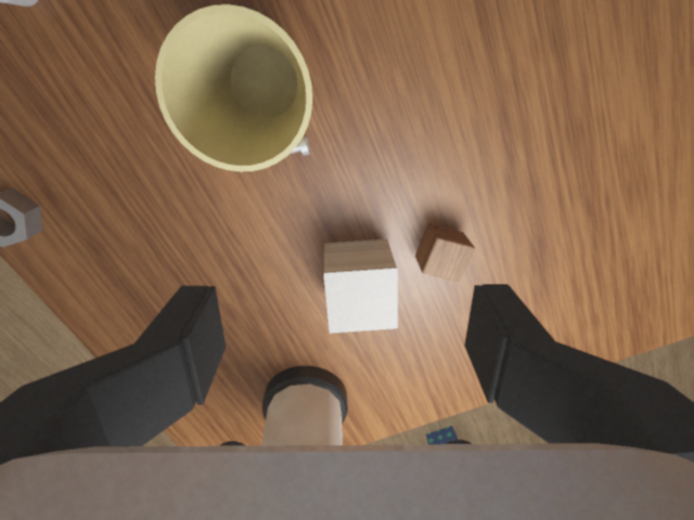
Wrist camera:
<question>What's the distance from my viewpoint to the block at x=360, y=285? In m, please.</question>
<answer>0.316 m.</answer>
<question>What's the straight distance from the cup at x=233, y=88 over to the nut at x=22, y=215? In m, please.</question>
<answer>0.194 m.</answer>
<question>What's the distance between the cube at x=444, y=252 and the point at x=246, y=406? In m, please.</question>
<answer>0.276 m.</answer>
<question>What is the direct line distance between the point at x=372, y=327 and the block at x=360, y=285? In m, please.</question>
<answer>0.042 m.</answer>
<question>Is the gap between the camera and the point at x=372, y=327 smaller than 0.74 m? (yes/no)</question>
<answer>Yes.</answer>
